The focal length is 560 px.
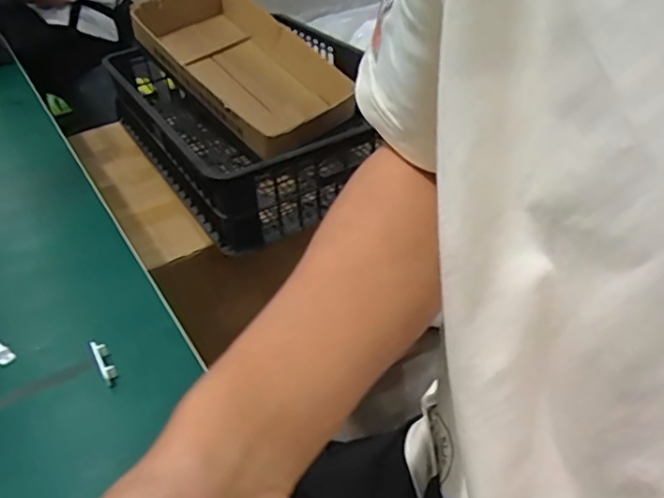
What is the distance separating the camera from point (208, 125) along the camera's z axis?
1.109 metres

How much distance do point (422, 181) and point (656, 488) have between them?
0.190 meters

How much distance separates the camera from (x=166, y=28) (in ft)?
3.597

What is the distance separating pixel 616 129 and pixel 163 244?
0.733 metres

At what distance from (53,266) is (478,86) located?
38.2 centimetres

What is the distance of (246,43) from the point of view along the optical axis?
3.691 ft

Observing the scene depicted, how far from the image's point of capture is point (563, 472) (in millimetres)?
246

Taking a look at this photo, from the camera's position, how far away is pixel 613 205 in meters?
0.183

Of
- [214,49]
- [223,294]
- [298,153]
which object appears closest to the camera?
[298,153]

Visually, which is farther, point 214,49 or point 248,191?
point 214,49

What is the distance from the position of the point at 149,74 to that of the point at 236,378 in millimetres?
1051

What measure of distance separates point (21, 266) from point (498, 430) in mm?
395

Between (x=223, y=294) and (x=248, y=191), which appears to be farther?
(x=223, y=294)

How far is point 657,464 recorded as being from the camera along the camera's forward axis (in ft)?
0.639

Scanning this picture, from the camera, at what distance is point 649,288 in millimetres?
179

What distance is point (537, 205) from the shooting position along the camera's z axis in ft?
0.698

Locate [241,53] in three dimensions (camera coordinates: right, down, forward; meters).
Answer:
(-0.182, -0.390, 1.124)

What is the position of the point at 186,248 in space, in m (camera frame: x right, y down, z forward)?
(-0.213, -0.001, 0.812)

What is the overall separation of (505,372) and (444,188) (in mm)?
79

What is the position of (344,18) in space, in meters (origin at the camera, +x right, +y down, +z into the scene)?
(0.030, -0.577, 1.417)

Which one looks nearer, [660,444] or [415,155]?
[660,444]

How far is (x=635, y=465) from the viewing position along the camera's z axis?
0.668 feet

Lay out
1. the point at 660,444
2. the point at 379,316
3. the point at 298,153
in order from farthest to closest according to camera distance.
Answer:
1. the point at 298,153
2. the point at 379,316
3. the point at 660,444
